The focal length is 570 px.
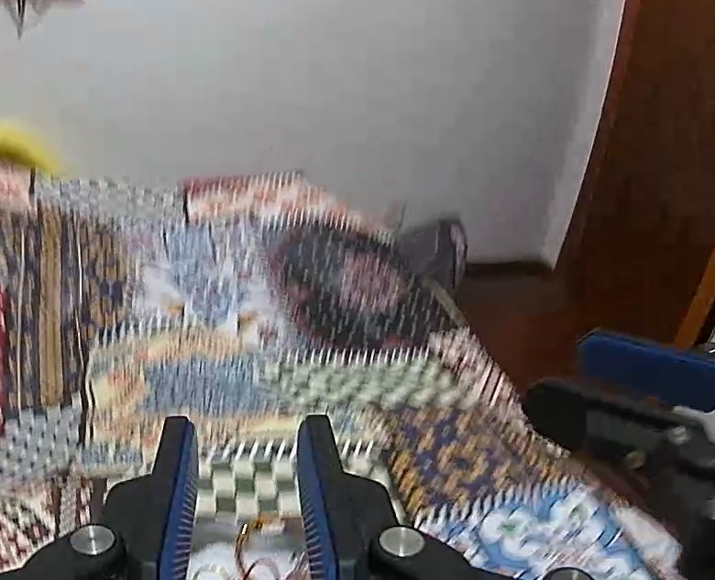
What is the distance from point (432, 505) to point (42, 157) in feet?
4.316

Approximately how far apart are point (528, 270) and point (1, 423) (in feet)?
7.148

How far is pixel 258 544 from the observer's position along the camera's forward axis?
29.9cm

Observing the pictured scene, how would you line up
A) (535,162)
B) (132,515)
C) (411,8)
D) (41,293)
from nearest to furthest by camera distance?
1. (132,515)
2. (41,293)
3. (411,8)
4. (535,162)

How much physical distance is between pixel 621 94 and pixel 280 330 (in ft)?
6.106

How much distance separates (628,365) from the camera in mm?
174

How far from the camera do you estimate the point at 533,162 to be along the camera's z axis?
211.0 cm

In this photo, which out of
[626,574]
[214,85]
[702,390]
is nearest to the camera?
[702,390]

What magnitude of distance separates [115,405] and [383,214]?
59.04 inches

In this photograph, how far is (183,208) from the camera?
0.832 metres

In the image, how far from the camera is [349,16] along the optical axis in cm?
147.4

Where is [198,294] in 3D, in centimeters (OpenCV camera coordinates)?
(-19.3, 0.5, 66.8)

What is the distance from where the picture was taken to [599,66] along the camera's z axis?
78.23 inches

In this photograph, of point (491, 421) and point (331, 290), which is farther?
point (331, 290)

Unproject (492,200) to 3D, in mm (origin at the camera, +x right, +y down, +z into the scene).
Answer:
(525, -339, 2103)

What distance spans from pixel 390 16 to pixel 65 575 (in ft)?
5.582

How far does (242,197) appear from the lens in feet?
2.840

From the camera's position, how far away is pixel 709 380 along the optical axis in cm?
15.7

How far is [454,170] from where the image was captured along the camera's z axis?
1.944 m

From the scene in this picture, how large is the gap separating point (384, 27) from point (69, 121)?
93.5 centimetres

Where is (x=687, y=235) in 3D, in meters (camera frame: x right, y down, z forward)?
(1.145, -0.181, 1.690)

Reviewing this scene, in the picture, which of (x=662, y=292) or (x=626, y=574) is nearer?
(x=626, y=574)

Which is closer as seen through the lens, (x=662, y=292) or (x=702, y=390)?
(x=702, y=390)
